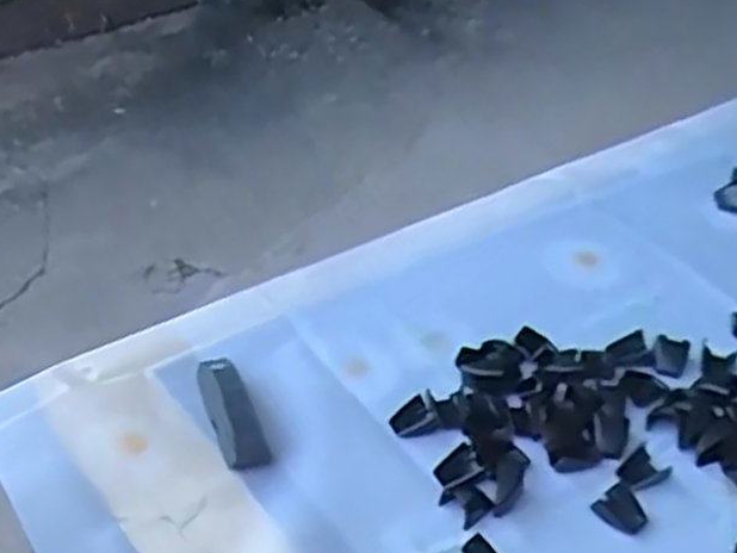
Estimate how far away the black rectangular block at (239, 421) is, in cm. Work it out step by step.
Endpoints: (211, 359), (252, 468)
Real span ≈ 6.1 cm
Span in the image = √((252 - 211)² + (468 - 359)²) = 116 px
Focal length ≈ 950 px
Depth = focal length × real span / span in the image = 950 × 6.1 / 116 = 50.0 cm
